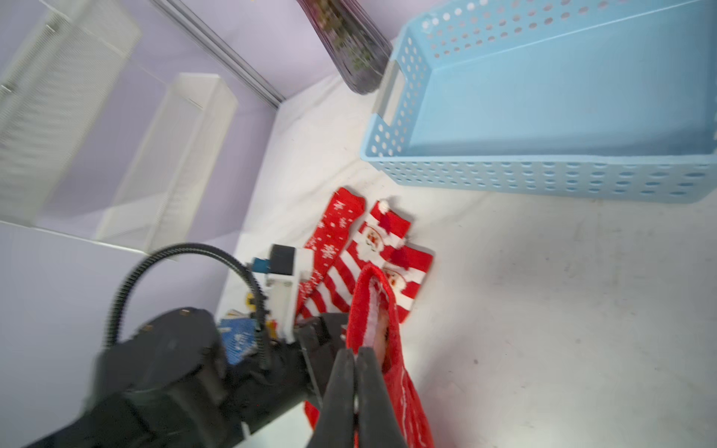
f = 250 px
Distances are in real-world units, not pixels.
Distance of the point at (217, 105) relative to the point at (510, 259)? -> about 52.6cm
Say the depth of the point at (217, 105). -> about 47.3cm
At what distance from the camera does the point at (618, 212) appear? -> about 21.7cm
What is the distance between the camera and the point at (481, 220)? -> about 28.3cm
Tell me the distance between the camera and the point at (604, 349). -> about 19.5cm
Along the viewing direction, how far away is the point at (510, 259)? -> about 25.4cm
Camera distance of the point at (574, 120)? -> about 25.8cm
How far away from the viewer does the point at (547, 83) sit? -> about 28.7cm
